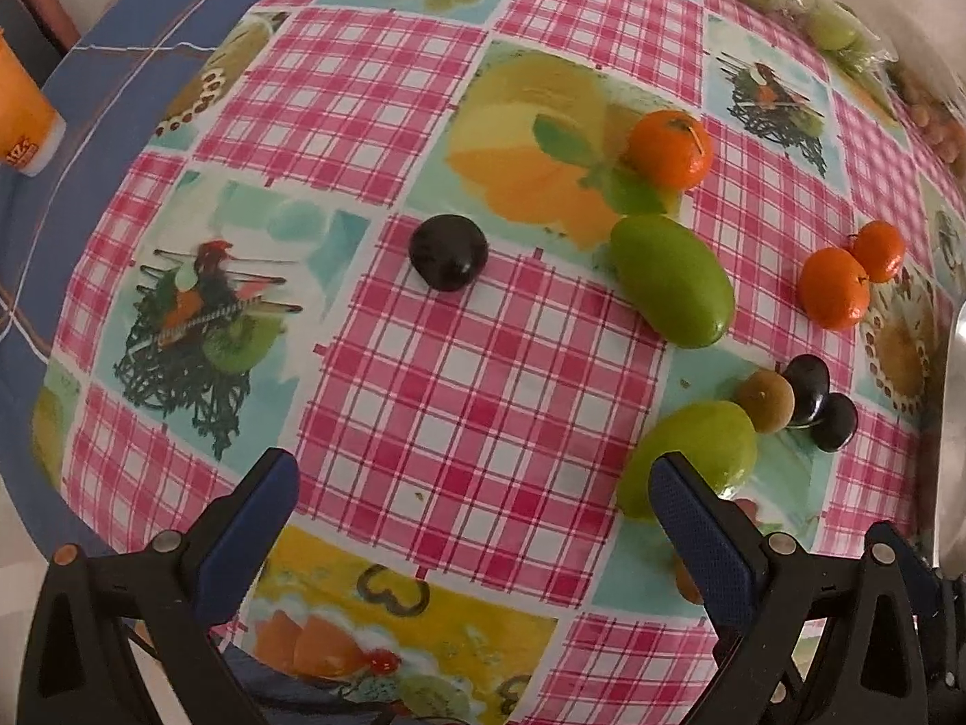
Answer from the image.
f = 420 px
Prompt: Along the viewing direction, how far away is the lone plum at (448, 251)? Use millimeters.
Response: 137

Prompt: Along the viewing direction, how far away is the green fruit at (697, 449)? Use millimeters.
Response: 114

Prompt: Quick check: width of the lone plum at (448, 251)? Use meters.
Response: 0.027

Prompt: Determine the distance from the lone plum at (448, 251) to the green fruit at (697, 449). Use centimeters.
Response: 10.3

